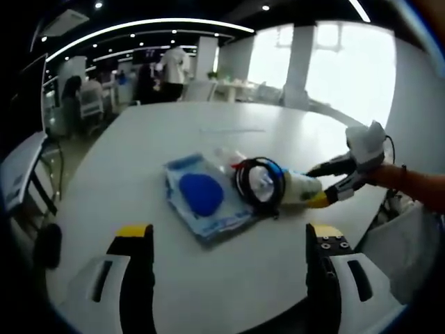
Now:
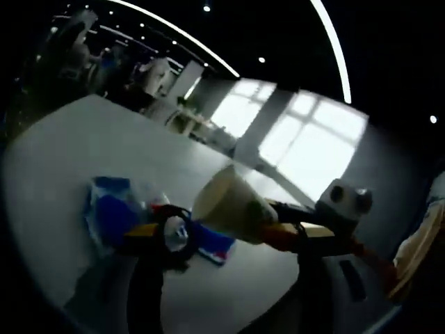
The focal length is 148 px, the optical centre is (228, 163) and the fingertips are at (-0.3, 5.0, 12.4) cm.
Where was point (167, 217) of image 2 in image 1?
[248, 170]
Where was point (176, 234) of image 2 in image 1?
[261, 185]
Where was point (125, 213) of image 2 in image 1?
[208, 182]
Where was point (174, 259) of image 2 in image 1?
[265, 209]
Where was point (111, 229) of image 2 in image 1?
[199, 200]
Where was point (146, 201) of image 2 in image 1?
[223, 164]
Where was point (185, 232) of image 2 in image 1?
[269, 179]
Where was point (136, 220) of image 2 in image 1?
[222, 185]
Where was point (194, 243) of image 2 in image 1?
[280, 188]
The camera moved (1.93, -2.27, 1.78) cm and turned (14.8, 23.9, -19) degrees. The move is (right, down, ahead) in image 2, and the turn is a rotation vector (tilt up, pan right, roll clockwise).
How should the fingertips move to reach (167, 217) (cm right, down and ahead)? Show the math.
Same point in image 1: (248, 170)
Lens distortion: too large to triangulate
Estimated depth: about 23.3 cm
Right of the camera: about -10.8 cm
Down from the camera: about 9.5 cm
Offset = (right, down, depth) - fingertips = (-10.8, 9.5, 23.3) - (-0.3, 5.0, 12.4) = (-10.5, 4.5, 10.9) cm
Is that point where the fingertips would close? no
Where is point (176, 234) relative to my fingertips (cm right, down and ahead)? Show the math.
Same point in image 1: (261, 185)
Lens distortion: too large to triangulate
Estimated depth: about 23.9 cm
Right of the camera: about -9.6 cm
Down from the camera: about 13.2 cm
Offset = (right, down, depth) - fingertips = (-9.6, 13.2, 23.9) - (-0.3, 5.0, 12.4) = (-9.3, 8.2, 11.5) cm
Is that point where the fingertips would close? no
